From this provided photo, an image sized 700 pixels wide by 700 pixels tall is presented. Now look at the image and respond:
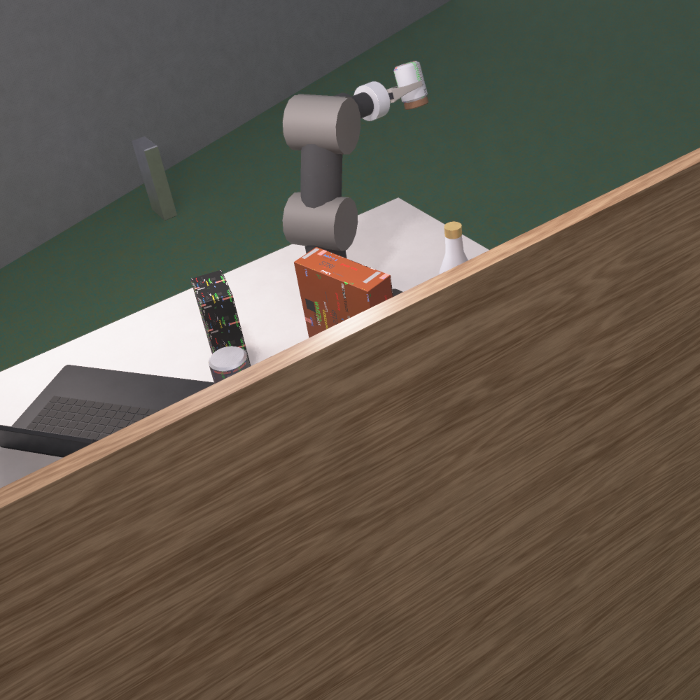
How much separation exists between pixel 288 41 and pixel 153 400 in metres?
3.839

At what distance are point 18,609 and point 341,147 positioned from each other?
3.817 feet

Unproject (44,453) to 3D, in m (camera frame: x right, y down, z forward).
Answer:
(-0.532, 0.181, 1.555)

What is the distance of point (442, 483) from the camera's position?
88.8cm

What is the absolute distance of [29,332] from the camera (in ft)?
11.560

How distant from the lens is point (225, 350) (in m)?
1.524

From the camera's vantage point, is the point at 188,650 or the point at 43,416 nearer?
the point at 188,650

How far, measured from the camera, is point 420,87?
200.9cm

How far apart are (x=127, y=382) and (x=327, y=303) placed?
1.374ft

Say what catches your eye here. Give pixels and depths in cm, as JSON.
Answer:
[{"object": "box", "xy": [218, 311], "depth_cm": 157.4}]

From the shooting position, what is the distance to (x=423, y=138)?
4453 mm

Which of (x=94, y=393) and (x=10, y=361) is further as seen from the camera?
(x=10, y=361)

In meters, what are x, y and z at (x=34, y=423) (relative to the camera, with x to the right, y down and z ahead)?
(-0.568, 0.133, 1.609)

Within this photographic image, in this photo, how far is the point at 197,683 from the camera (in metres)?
0.824

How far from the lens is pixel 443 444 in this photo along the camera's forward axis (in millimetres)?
860

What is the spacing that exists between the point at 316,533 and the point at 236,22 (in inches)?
169.60

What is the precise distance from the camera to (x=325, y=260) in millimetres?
1554

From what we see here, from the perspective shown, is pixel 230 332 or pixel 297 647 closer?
pixel 297 647
